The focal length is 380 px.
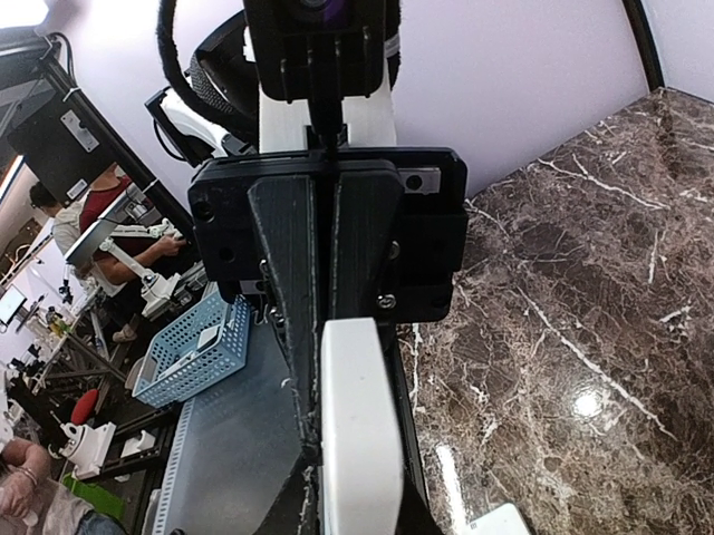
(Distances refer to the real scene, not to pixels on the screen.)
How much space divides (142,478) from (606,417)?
801 mm

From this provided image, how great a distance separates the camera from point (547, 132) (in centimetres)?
64.8

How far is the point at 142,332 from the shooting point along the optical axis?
10.633ft

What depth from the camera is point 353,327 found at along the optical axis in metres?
0.073

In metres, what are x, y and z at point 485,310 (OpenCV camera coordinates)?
(0.180, 0.054, 0.471)

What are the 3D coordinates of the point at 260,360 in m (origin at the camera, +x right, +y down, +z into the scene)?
(-0.160, 0.171, 0.686)

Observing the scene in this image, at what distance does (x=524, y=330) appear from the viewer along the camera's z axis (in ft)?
1.352

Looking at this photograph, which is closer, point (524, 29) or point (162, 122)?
point (162, 122)

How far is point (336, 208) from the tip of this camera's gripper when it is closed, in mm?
70

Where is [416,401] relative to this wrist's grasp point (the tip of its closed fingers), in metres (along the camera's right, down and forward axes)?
(0.084, 0.108, 0.341)

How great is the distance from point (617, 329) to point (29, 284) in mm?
3866

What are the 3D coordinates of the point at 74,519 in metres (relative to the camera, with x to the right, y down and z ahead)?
(-0.626, 0.578, 0.590)

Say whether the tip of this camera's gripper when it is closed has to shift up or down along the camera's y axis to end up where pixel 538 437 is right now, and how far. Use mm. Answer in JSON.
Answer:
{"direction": "down", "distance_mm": 112}

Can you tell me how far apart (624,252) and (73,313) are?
12.790ft

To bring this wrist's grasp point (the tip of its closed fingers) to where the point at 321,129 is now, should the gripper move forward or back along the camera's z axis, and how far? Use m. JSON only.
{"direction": "forward", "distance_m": 0.032}

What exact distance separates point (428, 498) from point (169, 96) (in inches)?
20.35

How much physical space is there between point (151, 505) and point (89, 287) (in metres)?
3.036

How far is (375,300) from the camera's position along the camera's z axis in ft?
0.307

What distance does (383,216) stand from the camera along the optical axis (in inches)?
4.14

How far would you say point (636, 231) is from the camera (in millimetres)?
393

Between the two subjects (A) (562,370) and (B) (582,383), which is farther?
(A) (562,370)

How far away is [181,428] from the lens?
0.671 m

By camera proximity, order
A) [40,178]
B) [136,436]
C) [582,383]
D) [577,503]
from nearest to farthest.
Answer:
[577,503] → [582,383] → [40,178] → [136,436]

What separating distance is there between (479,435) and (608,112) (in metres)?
0.700

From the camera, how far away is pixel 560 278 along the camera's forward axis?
429 millimetres

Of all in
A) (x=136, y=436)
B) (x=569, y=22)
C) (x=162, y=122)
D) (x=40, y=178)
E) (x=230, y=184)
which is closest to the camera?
(x=230, y=184)

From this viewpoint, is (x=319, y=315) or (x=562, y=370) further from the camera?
(x=562, y=370)
